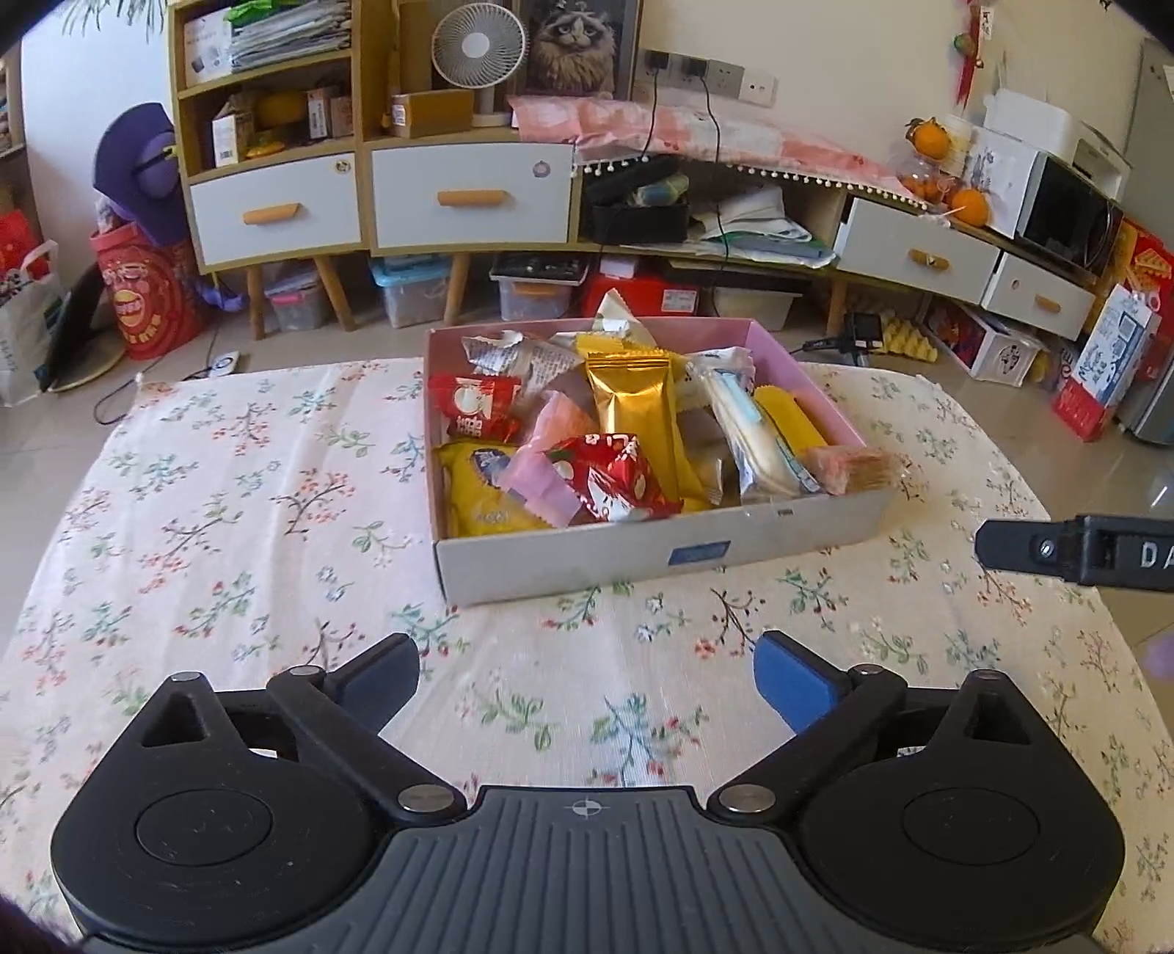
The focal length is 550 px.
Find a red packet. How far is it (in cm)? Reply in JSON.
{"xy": [475, 402], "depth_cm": 28.7}
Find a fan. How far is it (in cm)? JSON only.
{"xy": [478, 44], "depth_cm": 71.7}
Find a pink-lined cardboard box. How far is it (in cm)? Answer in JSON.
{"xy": [577, 558], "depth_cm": 24.3}
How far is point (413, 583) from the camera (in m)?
0.263
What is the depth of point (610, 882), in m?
0.047
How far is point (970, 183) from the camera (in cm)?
96.0
